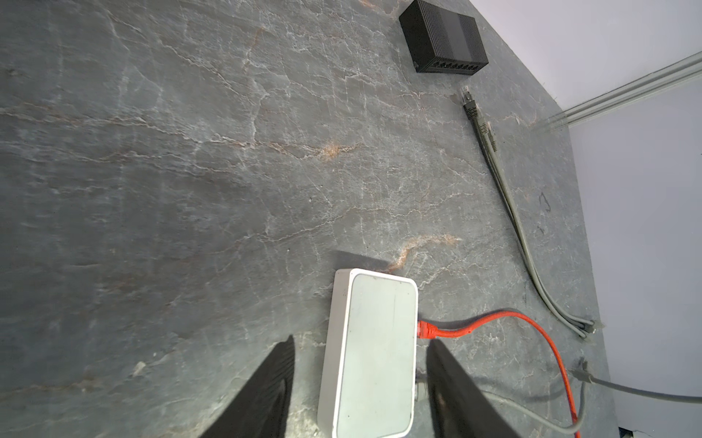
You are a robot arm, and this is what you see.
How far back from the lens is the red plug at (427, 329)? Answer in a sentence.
The red plug at (427, 329) is at a depth of 22.6 cm.
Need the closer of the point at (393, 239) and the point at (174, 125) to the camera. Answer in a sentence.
Between the point at (393, 239) and the point at (174, 125), the one closer to the camera is the point at (174, 125).
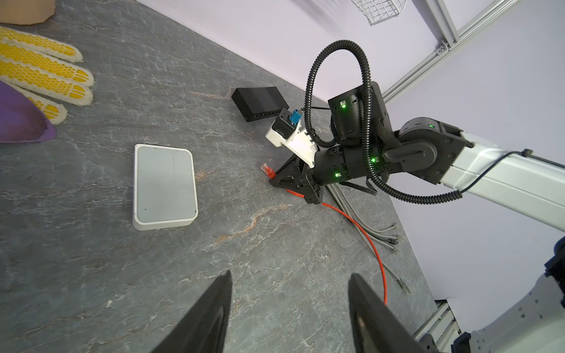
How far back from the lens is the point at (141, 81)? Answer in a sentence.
The point at (141, 81) is at a depth of 32.9 cm.
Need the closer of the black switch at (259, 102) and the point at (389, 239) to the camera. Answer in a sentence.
Between the black switch at (259, 102) and the point at (389, 239), the one closer to the camera is the black switch at (259, 102).
